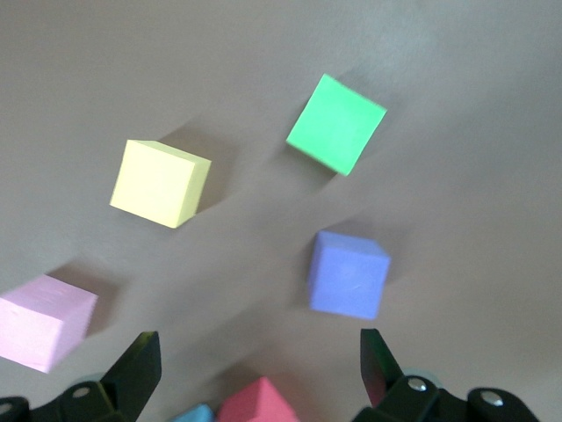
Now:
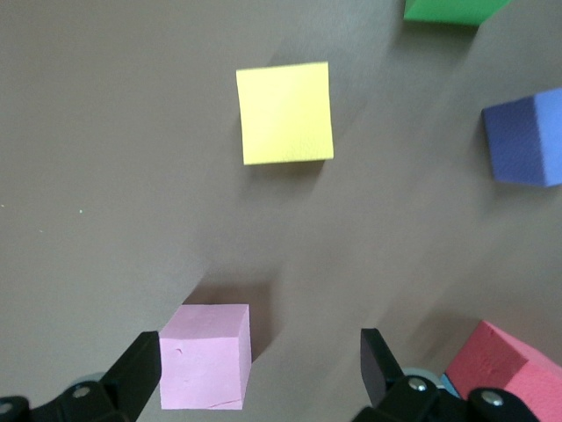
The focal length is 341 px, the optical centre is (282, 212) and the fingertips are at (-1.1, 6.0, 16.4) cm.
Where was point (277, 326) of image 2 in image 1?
[112, 320]
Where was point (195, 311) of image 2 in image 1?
[50, 285]
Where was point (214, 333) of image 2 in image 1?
[49, 310]
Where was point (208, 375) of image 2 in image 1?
[29, 339]
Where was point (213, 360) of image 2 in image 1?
[36, 330]
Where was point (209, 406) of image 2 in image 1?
[21, 362]
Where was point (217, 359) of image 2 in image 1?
[40, 330]
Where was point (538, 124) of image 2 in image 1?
[319, 267]
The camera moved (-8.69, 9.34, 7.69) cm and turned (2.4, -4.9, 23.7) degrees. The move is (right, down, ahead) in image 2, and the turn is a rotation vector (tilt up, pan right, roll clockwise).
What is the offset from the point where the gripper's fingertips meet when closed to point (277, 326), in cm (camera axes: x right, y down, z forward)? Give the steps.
In image 1: (112, 320)
Lens distortion: small
Corrected for the turn = (112, 320) rotated by (-2.4, 4.9, -23.7) degrees = (202, 385)
Shift in x = 202 - 277 = -75 px
Pixels from centre = 202 - 282 = -80 px
Depth = (focal length * move right - pixels from centre * move ahead) / shift = (341 * (-8.69) - (-80) * 7.69) / (-75) = (-2963.29 - (-615.2)) / (-75) = -2348.09 / (-75) = 31.3 cm
Right of the camera = (x - centre x) * depth / focal length = (277 - 282) * 31.3 / 341 = -0.5 cm
Down from the camera = (y - centre y) * depth / focal length = (326 - 212) * 31.3 / 341 = 10.5 cm
Offset = (right, down, depth) - fingertips = (-0.5, 10.5, 31.3) - (-1.1, 6.0, 16.4) = (0.6, 4.5, 14.9) cm
Between the fingers? no
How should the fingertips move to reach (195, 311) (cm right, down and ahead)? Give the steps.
In image 1: (50, 285)
Lens distortion: small
Corrected for the turn = (50, 285) rotated by (-2.4, 4.9, -23.7) degrees = (136, 375)
Shift in y = 375 - 311 = 64 px
Pixels from centre = 375 - 212 = 163 px
Depth = (focal length * move down - pixels from centre * move ahead) / shift = (341 * 9.34 - 163 * 7.69) / 64 = (3184.94 - 1253.47) / 64 = 1931.47 / 64 = 30.2 cm
Right of the camera = (x - centre x) * depth / focal length = (195 - 282) * 30.2 / 341 = -7.7 cm
Down from the camera = (y - centre y) * depth / focal length = (311 - 212) * 30.2 / 341 = 8.8 cm
Offset = (right, down, depth) - fingertips = (-7.7, 8.8, 30.2) - (-1.1, 6.0, 16.4) = (-6.6, 2.8, 13.8) cm
Between the fingers? no
